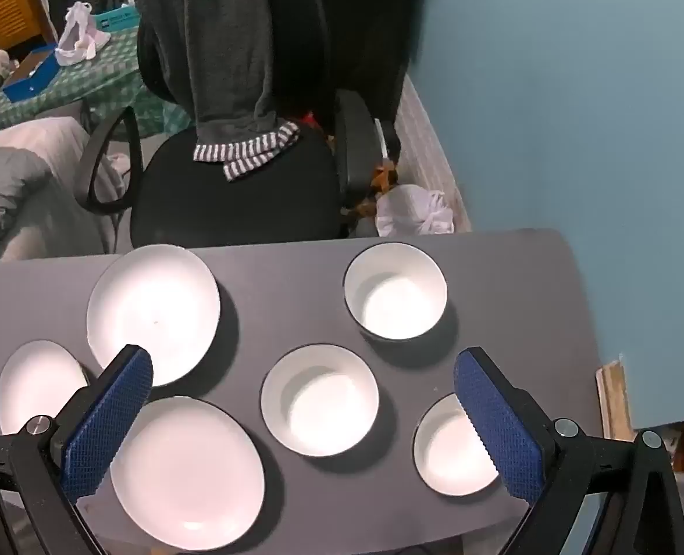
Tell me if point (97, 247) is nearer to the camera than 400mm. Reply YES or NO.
NO
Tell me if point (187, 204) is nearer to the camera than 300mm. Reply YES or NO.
NO
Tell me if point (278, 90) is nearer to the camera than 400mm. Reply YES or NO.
NO
